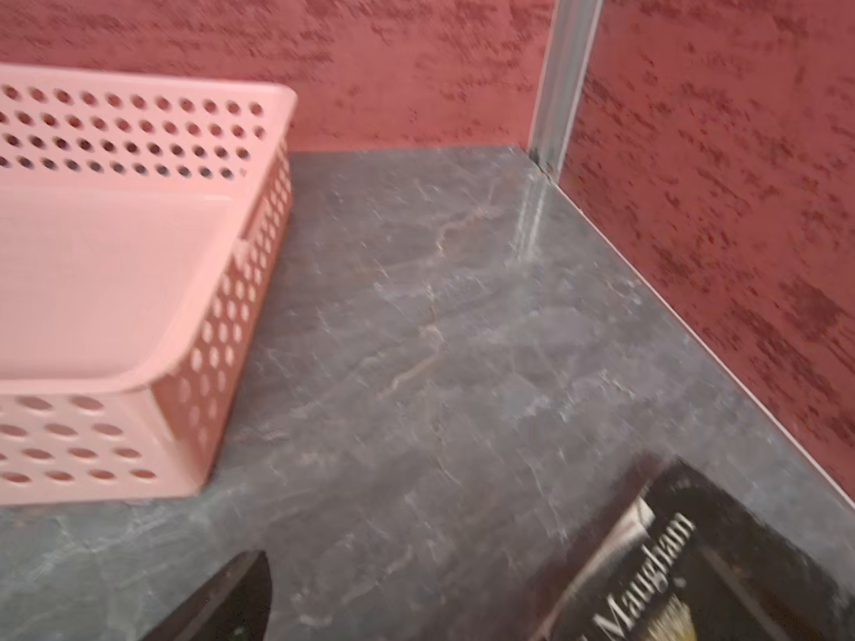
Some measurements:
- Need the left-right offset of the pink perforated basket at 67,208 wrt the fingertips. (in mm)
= 295 to the left
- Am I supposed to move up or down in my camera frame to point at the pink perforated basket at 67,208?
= up
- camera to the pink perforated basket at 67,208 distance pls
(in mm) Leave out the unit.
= 321
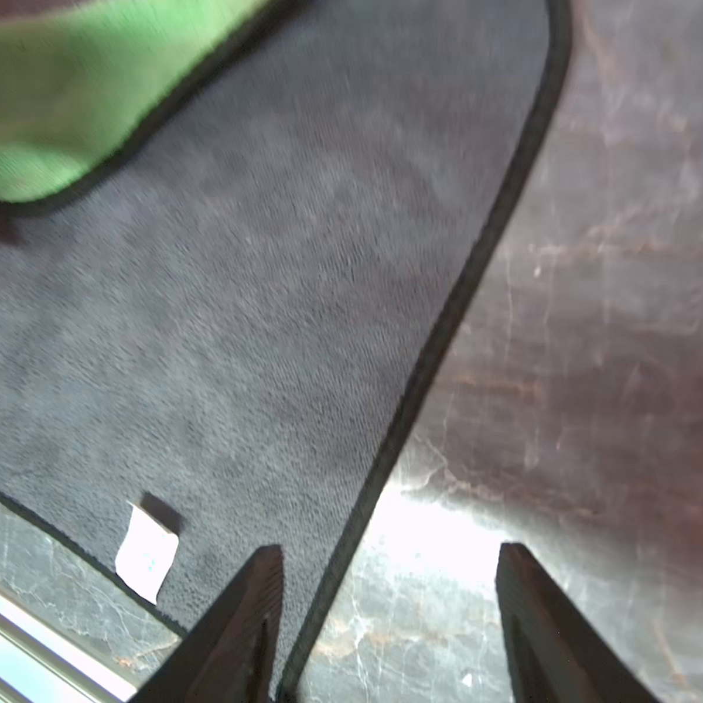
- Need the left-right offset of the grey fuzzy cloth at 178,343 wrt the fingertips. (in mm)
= 96 to the left
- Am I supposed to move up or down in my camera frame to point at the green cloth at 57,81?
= up
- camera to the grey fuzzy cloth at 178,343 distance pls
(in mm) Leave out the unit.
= 180
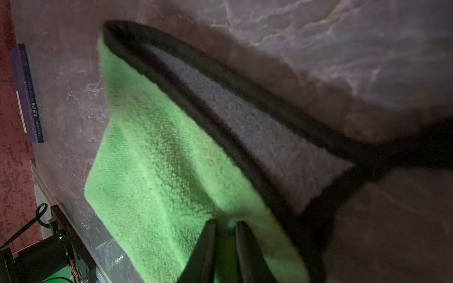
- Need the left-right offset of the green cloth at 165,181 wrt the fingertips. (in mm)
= 36 to the left
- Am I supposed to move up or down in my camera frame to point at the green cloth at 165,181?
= up
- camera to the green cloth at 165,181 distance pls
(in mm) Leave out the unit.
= 98
